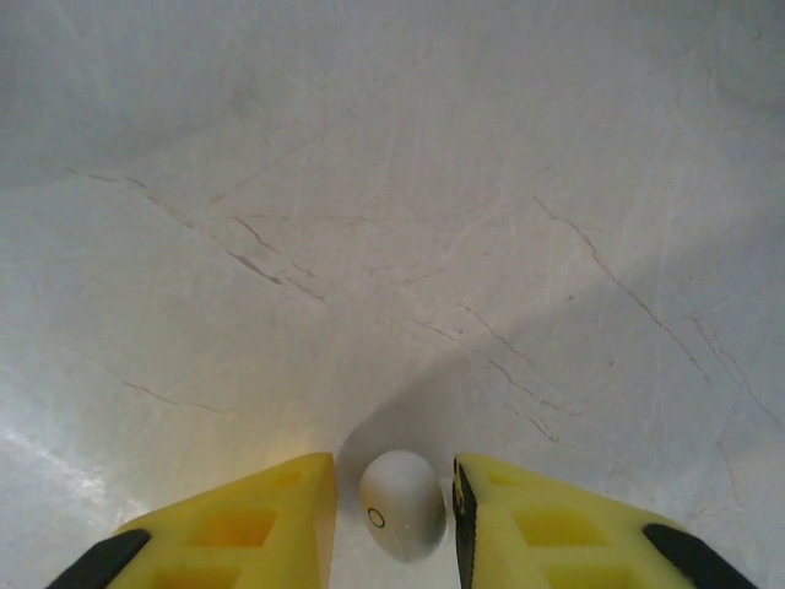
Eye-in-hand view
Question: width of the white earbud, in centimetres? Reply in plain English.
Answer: I'd estimate 1.6 centimetres.

